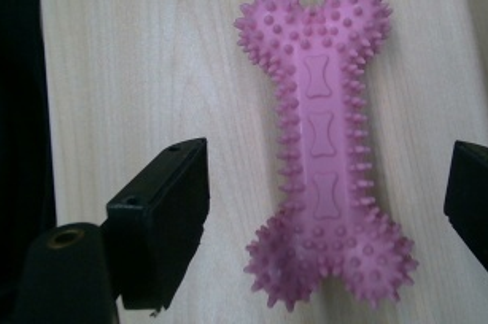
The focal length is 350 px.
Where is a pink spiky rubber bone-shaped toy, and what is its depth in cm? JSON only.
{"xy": [329, 235], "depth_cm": 11.5}
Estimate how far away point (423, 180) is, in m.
0.142
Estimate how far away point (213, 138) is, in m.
0.152
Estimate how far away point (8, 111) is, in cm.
22.6
